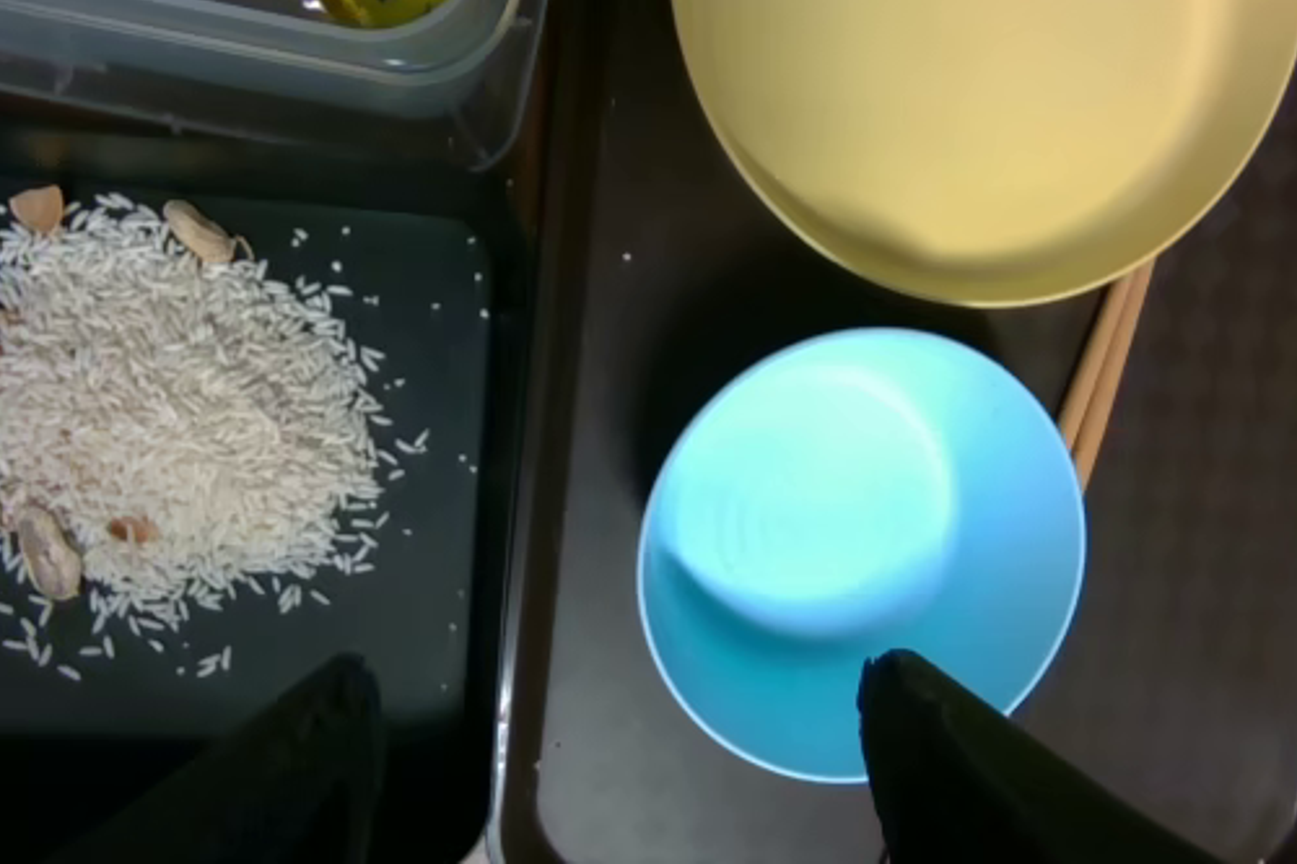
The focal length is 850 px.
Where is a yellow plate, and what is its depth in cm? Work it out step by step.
Location: (992, 94)
Edges: (709, 118), (1269, 118)
Size in the image = 1269 - 709 = 560 px
Physical size ≈ 16.2 cm
Distance = focal length × physical size / size in the image = 850 × 16.2 / 560 = 24.6 cm
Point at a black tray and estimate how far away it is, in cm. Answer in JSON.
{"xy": [66, 745], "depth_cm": 24.1}
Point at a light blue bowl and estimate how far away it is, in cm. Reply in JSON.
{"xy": [865, 512], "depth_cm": 26.0}
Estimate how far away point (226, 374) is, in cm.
22.8
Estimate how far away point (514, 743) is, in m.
0.258
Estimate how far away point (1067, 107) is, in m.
0.252
